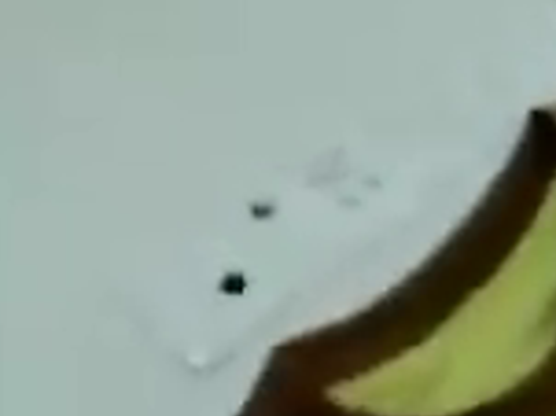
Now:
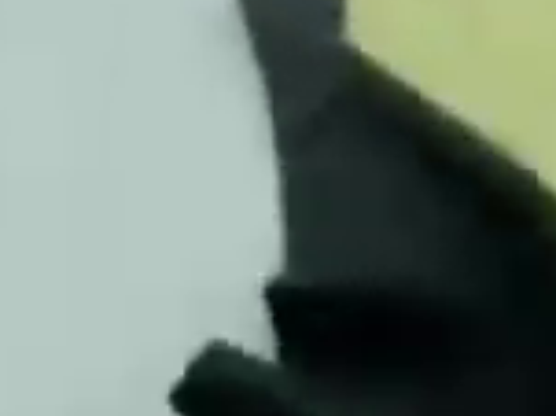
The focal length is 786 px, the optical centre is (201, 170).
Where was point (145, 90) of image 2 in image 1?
out of view
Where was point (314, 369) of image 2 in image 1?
out of view
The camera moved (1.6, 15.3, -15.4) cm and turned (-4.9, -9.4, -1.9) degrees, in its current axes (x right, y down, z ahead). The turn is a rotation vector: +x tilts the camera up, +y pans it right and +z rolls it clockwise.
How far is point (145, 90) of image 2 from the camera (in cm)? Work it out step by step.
Match in image 1: out of view, so can't triangulate
Depth ~ 31.9 cm
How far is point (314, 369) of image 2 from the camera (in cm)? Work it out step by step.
Match in image 1: out of view, so can't triangulate
Depth ~ 19.2 cm
